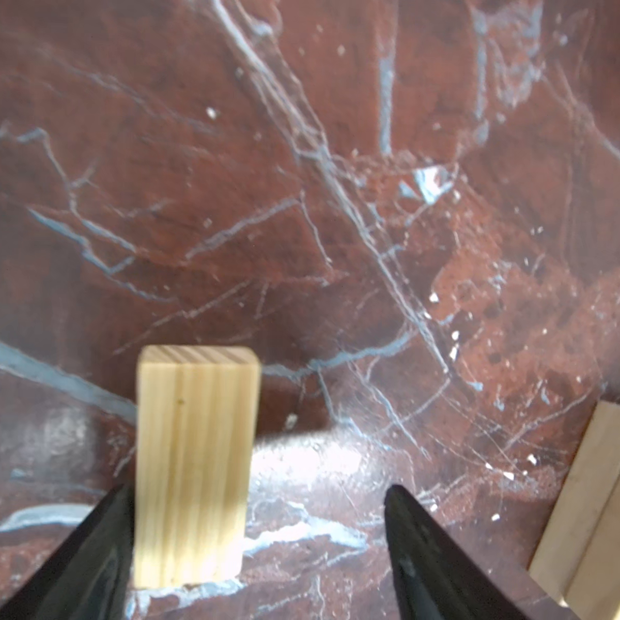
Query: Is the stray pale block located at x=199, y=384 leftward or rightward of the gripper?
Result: left
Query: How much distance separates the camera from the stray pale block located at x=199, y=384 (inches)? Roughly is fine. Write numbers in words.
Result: three inches
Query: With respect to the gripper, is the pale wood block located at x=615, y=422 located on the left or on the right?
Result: right
